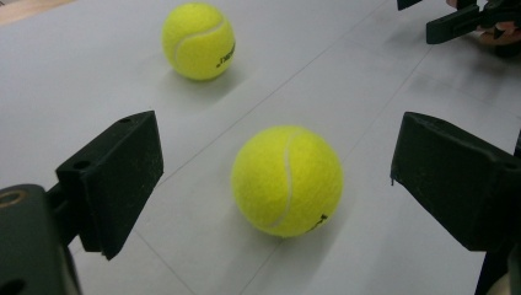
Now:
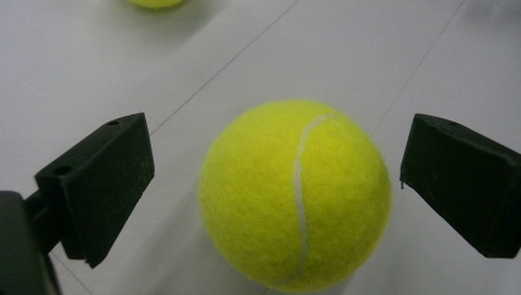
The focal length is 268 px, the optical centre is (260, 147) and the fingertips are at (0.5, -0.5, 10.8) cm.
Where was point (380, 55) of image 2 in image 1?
[351, 109]
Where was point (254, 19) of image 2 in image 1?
[264, 87]
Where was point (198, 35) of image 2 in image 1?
[226, 97]
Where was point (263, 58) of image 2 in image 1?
[270, 111]
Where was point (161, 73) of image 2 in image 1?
[200, 120]
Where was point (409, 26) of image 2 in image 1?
[371, 91]
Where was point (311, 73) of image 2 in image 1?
[303, 119]
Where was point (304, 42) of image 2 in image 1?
[298, 100]
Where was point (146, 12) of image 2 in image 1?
[193, 83]
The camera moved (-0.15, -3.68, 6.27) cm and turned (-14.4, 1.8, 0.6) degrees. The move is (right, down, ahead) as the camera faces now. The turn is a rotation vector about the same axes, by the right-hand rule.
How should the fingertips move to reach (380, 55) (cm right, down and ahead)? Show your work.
Same point in image 1: (351, 109)
Lens distortion: small
With the camera's turn undone = (351, 109) rotated by (14.4, -1.8, -0.6) degrees = (347, 36)
Shift in x = 347 − 380 = -33 px
Pixels from centre = 347 − 260 = 87 px
Depth = (focal length × move right − pixels from centre × move ahead) ÷ shift = (268 × (-0.15) − 87 × 6.27) ÷ (-33) = (-40.2 − 545.49) ÷ (-33) = -585.69 ÷ (-33) = 17.7 cm
Right of the camera = (x − centre x) × depth ÷ focal length = (380 − 260) × 17.7 ÷ 268 = 7.9 cm
Down from the camera = (y − centre y) × depth ÷ focal length = (55 − 147) × 17.7 ÷ 268 = -6.1 cm
Offset = (right, down, depth) − fingertips = (7.9, -6.1, 17.7) − (0.5, -0.5, 10.8) = (7.4, -5.6, 6.9) cm
Between the fingers? no
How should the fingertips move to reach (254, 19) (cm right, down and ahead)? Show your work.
Same point in image 1: (264, 87)
Lens distortion: small
With the camera's turn undone = (264, 87) rotated by (14.4, -1.8, -0.6) degrees = (254, 10)
Shift in y = 10 − 19 = -9 px, too small to triangulate
Estimated depth ≈ 17.4 cm
Right of the camera = (x − centre x) × depth ÷ focal length = (254 − 260) × 17.4 ÷ 268 = -0.4 cm
Down from the camera = (y − centre y) × depth ÷ focal length = (19 − 147) × 17.4 ÷ 268 = -8.3 cm
Offset = (right, down, depth) − fingertips = (-0.4, -8.3, 17.4) − (0.5, -0.5, 10.8) = (-0.9, -7.8, 6.6) cm
Between the fingers? no
